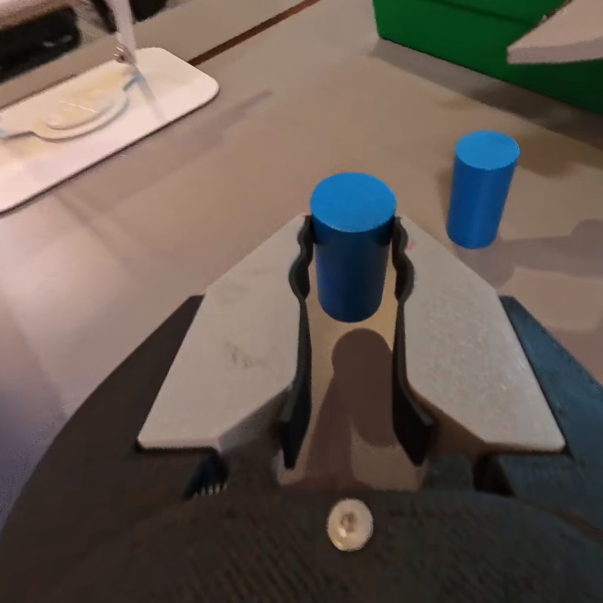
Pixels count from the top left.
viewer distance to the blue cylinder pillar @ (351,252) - 130 millimetres
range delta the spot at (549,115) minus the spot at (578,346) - 81 millimetres
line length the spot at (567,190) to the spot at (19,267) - 365 millimetres
